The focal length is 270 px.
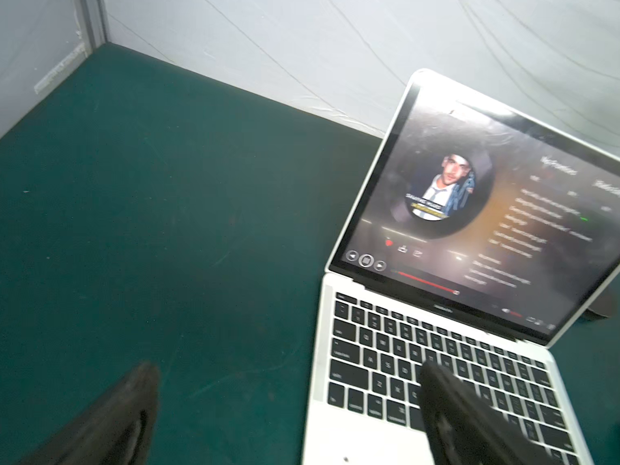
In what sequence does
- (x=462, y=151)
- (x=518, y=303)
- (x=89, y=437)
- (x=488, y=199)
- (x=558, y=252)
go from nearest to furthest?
(x=89, y=437)
(x=462, y=151)
(x=488, y=199)
(x=558, y=252)
(x=518, y=303)

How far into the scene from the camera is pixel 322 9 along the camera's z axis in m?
0.40

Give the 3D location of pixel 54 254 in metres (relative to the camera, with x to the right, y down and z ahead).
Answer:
(-0.227, 0.018, 0.224)

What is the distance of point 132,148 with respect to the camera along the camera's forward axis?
0.31 meters

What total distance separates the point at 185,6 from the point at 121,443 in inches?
20.14

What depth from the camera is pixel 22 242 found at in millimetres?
219

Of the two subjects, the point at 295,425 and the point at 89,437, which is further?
the point at 295,425

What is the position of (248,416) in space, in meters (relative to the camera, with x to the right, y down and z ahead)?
(-0.050, 0.137, 0.216)

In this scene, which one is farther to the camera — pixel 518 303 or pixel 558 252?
pixel 518 303

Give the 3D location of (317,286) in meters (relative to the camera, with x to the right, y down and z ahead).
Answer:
(0.006, 0.054, 0.302)

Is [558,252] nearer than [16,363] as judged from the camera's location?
No

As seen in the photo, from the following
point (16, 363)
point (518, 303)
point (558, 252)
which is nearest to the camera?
point (16, 363)

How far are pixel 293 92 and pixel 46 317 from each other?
437mm

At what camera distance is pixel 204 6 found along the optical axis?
0.39 metres

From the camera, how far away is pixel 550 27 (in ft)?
1.35

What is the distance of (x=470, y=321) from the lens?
34.8 centimetres

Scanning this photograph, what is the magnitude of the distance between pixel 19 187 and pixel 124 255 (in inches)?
4.89

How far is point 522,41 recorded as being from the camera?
1.391ft

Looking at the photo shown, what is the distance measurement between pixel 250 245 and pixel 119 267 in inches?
4.95

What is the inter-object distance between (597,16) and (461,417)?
587mm

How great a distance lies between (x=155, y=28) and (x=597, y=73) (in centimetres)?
69.7

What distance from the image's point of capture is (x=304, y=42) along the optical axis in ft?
1.38

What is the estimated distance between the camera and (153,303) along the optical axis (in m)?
0.23
